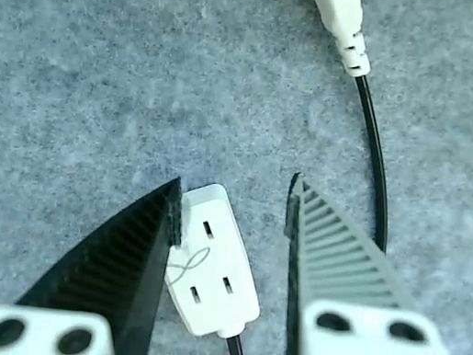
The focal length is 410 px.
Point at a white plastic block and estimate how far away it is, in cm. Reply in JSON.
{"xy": [209, 281], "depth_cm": 14.5}
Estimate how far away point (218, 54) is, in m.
0.148
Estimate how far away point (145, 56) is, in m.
0.146
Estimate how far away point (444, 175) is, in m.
0.165
